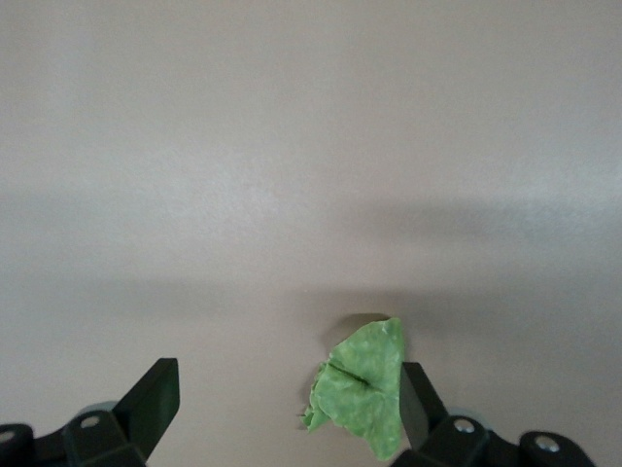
Question: What's the distance from my viewpoint to the surface at (180, 76)?
Answer: 325 mm

Question: camera to the surface at (601, 220) distance pls
Answer: 312 mm

Question: So how far away from us is the lettuce near (362, 385) in this picture?
Answer: 315 mm

